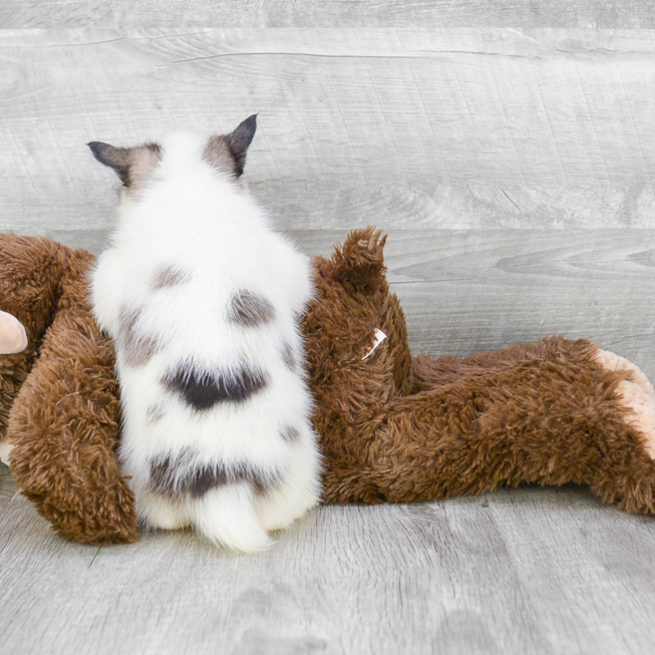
From this vantage point, how far off is the brown plush toy @ (359, 367)? [inches] Digits only. 28.5
Find the distance between the white puppy @ (207, 342) and the camera. [inches] Digits only. 25.1
Estimate the camera's range to the spot at pixel (241, 377). [inches] Digits only. 25.2
What depth would a depth sensor at the camera report for the spot at pixel (172, 420)? [inches] Digits only. 25.2
Please report the distance between the lens and the spot at pixel (118, 398). [inches] Digits only. 27.2
